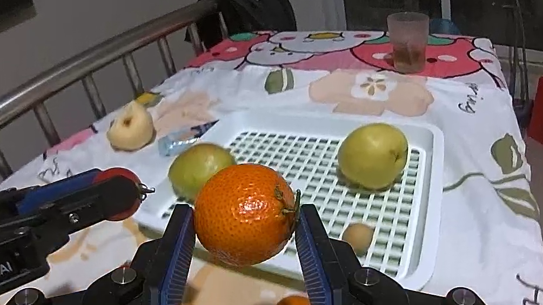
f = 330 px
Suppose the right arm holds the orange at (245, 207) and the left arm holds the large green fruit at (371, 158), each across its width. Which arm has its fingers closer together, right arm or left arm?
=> Right arm.
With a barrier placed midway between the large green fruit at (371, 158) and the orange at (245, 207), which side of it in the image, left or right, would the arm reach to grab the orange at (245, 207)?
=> Left.
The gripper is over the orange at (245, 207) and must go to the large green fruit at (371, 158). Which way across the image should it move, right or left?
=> Right.
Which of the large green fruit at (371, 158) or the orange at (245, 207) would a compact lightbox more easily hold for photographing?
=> The orange.
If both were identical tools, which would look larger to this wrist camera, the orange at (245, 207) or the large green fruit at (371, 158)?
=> The orange.
